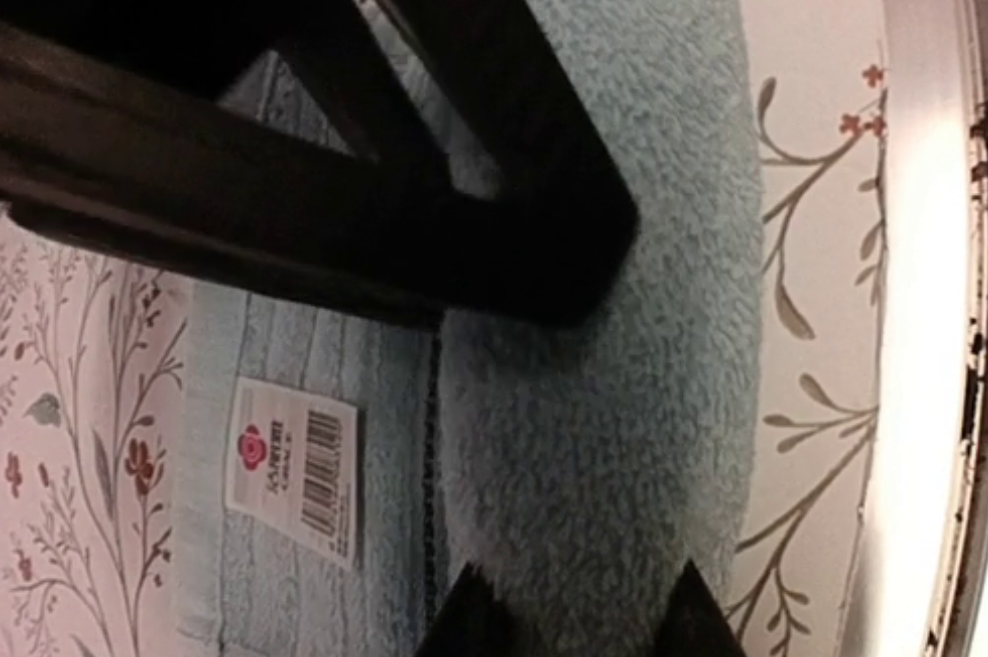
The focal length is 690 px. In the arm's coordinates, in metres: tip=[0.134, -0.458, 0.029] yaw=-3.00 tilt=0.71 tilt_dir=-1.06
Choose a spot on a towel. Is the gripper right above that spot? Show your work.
Towel: at (599, 440)
Going straight down, the gripper lands at: (581, 587)
Error right in the picture ≈ 0.006 m
Error up in the picture ≈ 0.024 m
Picture right, in the arm's axes = (cos(yaw), sin(yaw)) = (cos(-3.00), sin(-3.00)) = (-0.990, -0.141)
Picture up, in the arm's axes = (-sin(yaw), cos(yaw)) = (0.141, -0.990)
Move = error right * picture right + error up * picture up = 0.006 * (-0.990, -0.141) + 0.024 * (0.141, -0.990) = (-0.003, -0.025) m
Target = tip + move = (0.134, -0.458) + (-0.003, -0.025) = (0.131, -0.483) m
Length of the move = sqrt((-0.003)^2 + (-0.025)^2) = 0.025 m
Lined up (within 0.02 m)? 0.025 >= 0.02, so no
